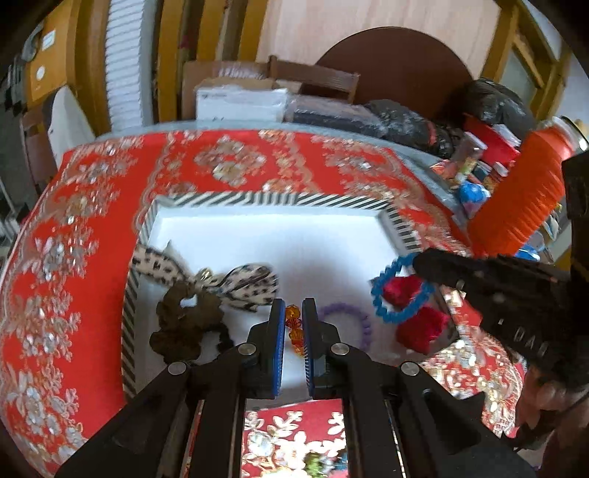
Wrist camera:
3D distance between the surface at 357,186 and the surface at 266,190: 0.17 metres.
brown scrunchie pixel: 186,324
deeper of the surface at 145,89 and the surface at 469,194: The surface at 145,89.
